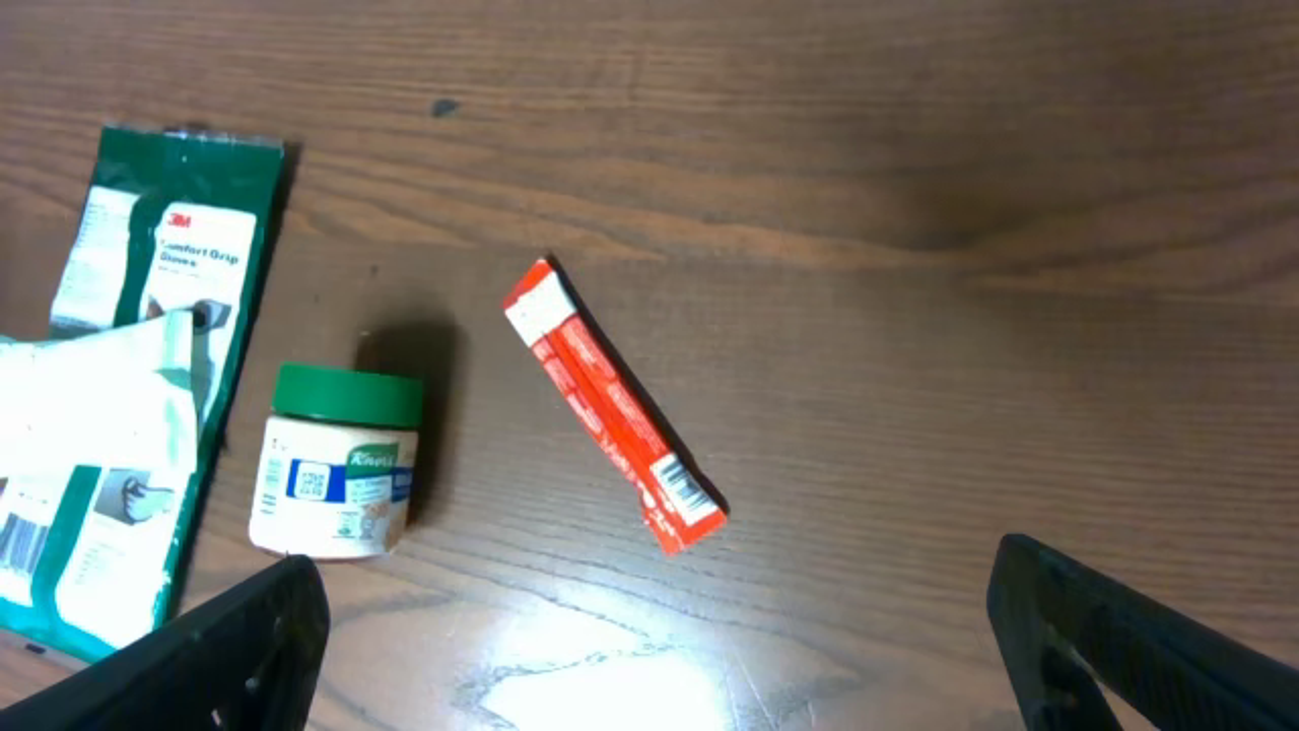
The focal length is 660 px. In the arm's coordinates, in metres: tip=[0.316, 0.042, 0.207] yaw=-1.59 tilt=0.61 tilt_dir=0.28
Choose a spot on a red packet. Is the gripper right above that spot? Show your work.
Red packet: at (682, 514)
Spot straight below the gripper: (739, 509)
Offset right in the picture: about -0.025 m
Offset up in the picture: about -0.002 m
Picture right, in the arm's axes = (cos(yaw), sin(yaw)) = (cos(-1.59), sin(-1.59)) = (-0.019, -1.000)
Picture up, in the arm's axes = (-sin(yaw), cos(yaw)) = (1.000, -0.019)
Move = offset right * picture right + offset up * picture up = -0.025 * (-0.019, -1.000) + (-0.002) * (1.000, -0.019) = (-0.002, 0.025) m
Target = tip + move = (0.316, 0.042) + (-0.002, 0.025) = (0.314, 0.067) m
Length of the move = sqrt((-0.002)^2 + 0.025^2) = 0.025 m
Lined up (within 0.02 m)? 0.025 >= 0.02, so no
